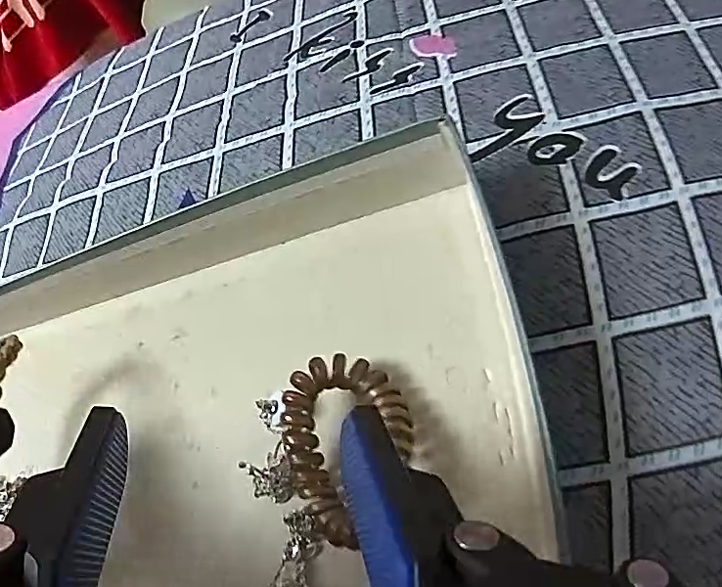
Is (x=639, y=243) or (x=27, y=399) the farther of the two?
(x=27, y=399)

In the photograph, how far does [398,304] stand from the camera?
208 mm

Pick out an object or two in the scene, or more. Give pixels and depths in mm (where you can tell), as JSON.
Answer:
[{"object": "brown coil bracelet", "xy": [326, 418]}, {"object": "tray", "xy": [502, 291], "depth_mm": 167}, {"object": "silver chain", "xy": [296, 564]}]

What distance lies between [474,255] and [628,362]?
0.065 m

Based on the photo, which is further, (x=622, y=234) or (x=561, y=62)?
(x=561, y=62)

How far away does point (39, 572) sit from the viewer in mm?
67

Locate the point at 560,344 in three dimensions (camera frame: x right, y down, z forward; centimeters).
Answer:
(6.3, 1.6, 18.1)

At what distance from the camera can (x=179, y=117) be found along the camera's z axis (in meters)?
0.317

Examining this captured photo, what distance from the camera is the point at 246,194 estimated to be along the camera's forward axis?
219mm

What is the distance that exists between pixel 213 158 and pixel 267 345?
0.382 feet

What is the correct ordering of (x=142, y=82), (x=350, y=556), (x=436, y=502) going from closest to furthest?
(x=436, y=502), (x=350, y=556), (x=142, y=82)

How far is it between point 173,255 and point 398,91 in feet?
0.405

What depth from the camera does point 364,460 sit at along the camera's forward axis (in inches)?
4.26

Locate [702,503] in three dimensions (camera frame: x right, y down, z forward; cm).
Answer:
(9.8, 5.7, 14.2)

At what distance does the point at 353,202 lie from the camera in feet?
0.734

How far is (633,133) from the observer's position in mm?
205

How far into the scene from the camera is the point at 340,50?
28.8 centimetres

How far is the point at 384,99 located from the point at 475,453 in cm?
16.2
